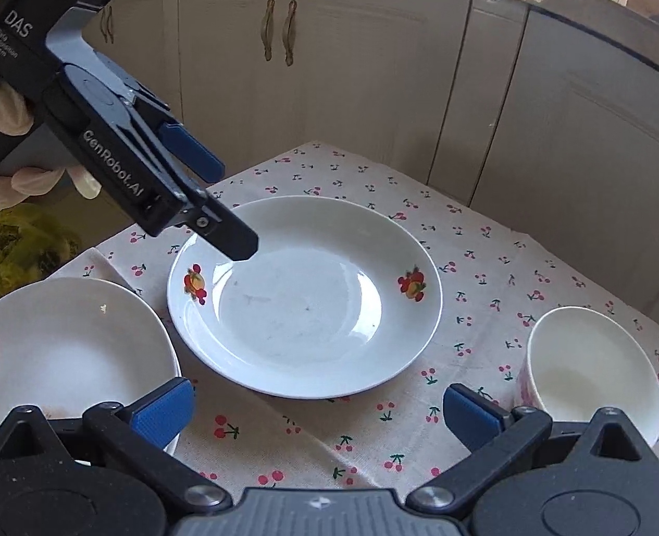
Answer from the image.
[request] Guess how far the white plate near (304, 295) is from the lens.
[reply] 275 mm.
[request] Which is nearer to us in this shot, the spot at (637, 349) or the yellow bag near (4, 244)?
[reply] The spot at (637, 349).
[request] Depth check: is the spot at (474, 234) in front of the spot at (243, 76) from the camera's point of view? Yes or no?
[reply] Yes.
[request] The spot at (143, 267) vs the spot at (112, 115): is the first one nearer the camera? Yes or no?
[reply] No.
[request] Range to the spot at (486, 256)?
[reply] 330 mm.
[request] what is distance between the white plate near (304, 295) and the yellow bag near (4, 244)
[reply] 1105 mm.
